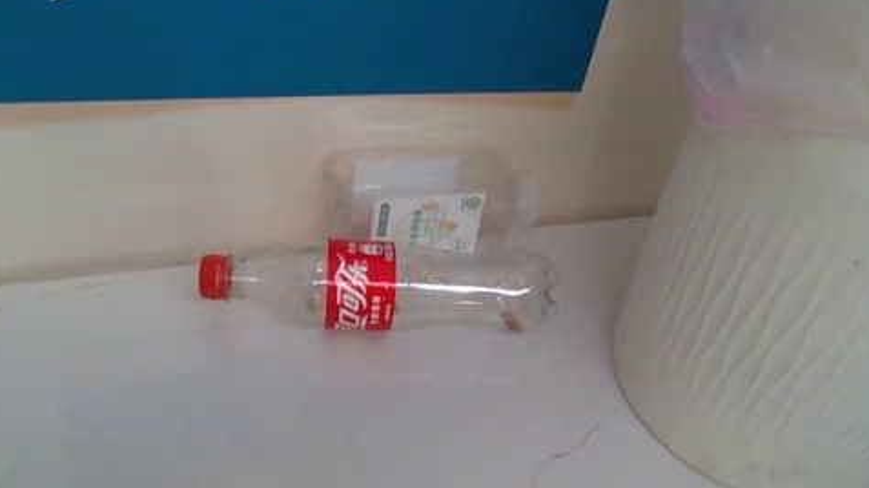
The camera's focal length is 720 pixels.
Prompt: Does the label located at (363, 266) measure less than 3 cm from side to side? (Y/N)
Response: N

